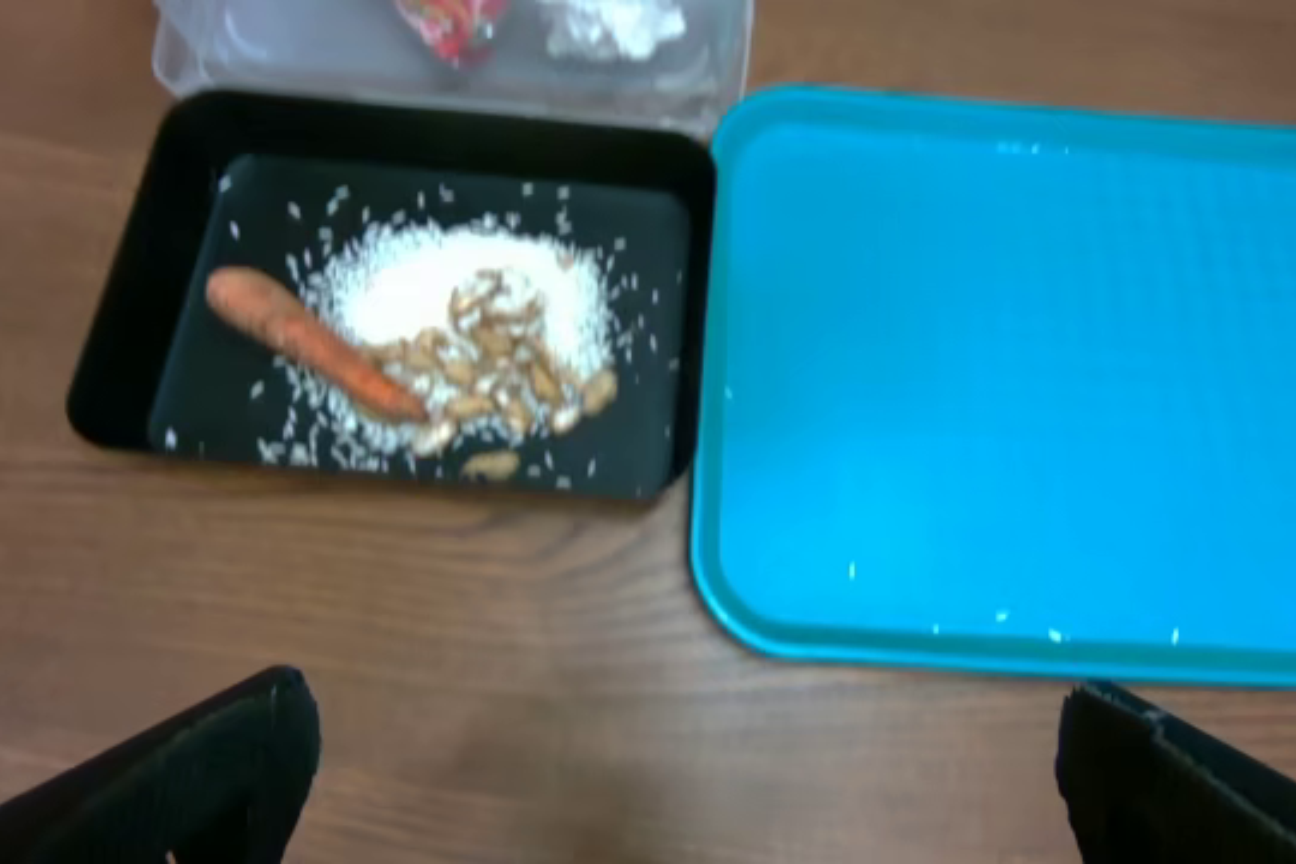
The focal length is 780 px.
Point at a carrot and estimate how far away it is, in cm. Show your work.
Position in the image: (253, 303)
Endpoints: (210, 276), (426, 410)
Size in pixels = sqrt((426 - 210)**2 + (410 - 276)**2) = 254 px
Physical size ~ 11.8 cm
Depth = focal length * physical size / size in pixels = 780 * 11.8 / 254 = 36.2 cm
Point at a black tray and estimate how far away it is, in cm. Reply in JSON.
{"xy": [169, 370], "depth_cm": 37.1}
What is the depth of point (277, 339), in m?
0.358
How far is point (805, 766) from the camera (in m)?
0.338
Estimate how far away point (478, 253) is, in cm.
39.8
